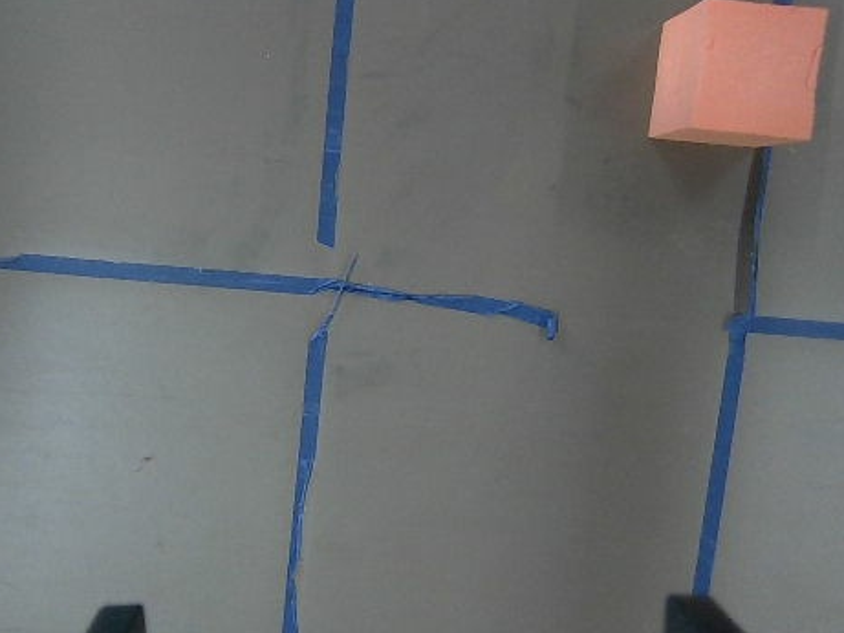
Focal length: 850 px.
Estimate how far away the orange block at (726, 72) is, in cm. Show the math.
Real span ≈ 7.6 cm
Endpoints: (658, 66), (815, 80)
Apparent span = √((815 − 658)² + (80 − 66)²) = 158 px
Depth = focal length × real span / apparent span = 850 × 7.6 / 158 = 40.9 cm
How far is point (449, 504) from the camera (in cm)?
49.6
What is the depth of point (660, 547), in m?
0.497
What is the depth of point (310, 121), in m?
0.471
